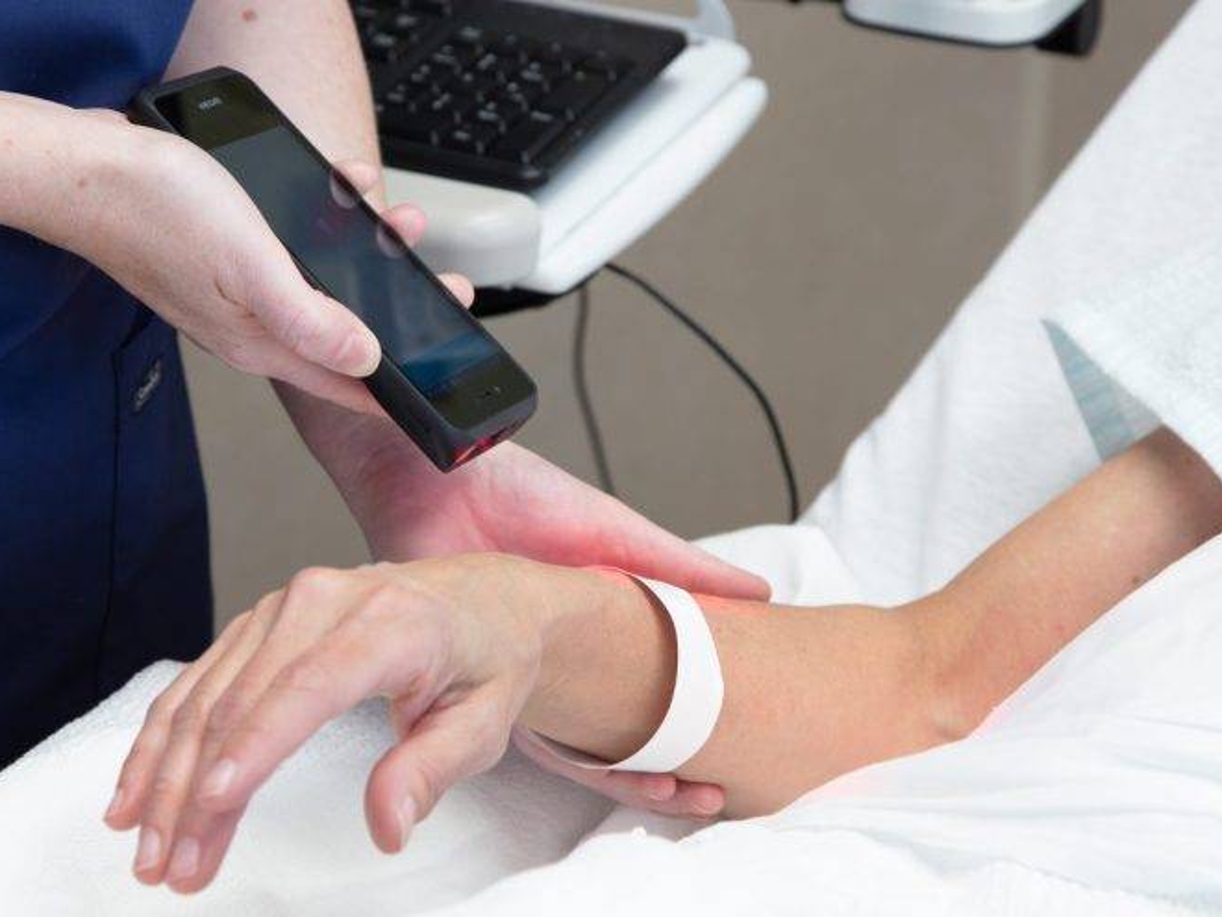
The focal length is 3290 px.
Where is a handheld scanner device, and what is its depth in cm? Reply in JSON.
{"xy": [356, 267], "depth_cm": 107.4}
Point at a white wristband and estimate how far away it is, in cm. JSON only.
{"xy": [684, 697], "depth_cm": 105.3}
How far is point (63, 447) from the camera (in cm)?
113.5
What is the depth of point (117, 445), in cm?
116.5
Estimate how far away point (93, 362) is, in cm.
114.0
